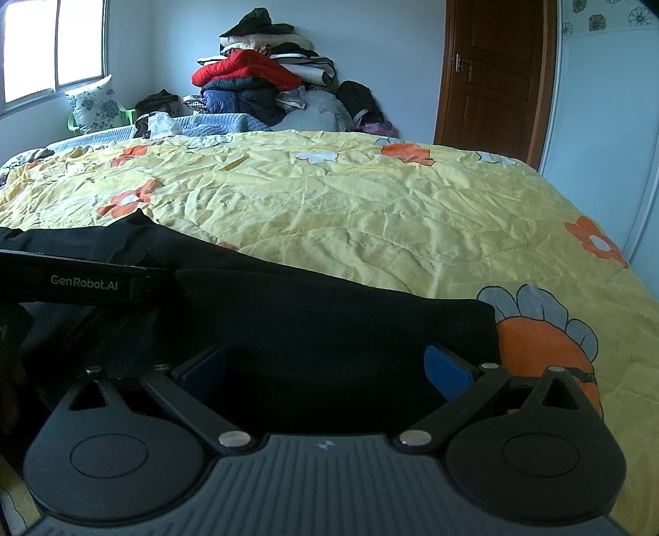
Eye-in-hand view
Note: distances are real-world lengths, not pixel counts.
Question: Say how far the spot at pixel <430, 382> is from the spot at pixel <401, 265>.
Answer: 10.0 cm.

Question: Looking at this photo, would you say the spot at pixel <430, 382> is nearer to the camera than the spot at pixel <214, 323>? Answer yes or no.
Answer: Yes.

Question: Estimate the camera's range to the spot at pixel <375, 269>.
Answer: 20.1 cm.

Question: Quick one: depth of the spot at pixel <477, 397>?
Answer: 7.0 cm.

